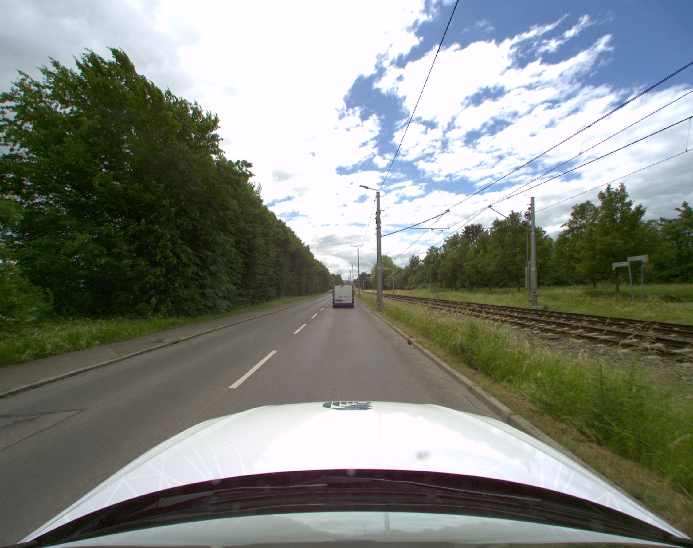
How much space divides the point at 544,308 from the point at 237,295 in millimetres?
23317

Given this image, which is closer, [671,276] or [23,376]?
[23,376]

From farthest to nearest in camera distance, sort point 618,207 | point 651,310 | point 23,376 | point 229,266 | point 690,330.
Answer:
point 618,207, point 229,266, point 651,310, point 690,330, point 23,376

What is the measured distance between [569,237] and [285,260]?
3754cm

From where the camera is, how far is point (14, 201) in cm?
621

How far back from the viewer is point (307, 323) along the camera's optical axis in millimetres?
13870

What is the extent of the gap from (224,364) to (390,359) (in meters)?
3.59

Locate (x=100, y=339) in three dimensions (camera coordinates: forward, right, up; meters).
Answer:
(8.92, -7.53, -1.97)

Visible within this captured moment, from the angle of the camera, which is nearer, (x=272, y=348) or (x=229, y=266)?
(x=272, y=348)

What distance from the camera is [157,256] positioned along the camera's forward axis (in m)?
13.8

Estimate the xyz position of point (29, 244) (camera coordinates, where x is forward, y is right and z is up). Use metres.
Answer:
(11.10, -11.90, 1.09)

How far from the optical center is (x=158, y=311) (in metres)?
15.9

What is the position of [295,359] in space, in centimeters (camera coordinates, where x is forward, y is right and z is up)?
(673, -116, -193)

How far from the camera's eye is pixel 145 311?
13.4 metres

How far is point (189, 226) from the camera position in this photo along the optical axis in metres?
16.6

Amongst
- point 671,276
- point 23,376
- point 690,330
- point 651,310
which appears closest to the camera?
point 23,376

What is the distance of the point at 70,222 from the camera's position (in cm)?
1164

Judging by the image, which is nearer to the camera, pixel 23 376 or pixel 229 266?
pixel 23 376

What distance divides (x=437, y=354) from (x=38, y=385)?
7608 mm

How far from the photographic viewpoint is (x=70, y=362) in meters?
6.78

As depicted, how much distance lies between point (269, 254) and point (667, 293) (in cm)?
3387

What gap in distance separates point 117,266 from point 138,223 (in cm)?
241

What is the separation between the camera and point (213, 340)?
32.2ft
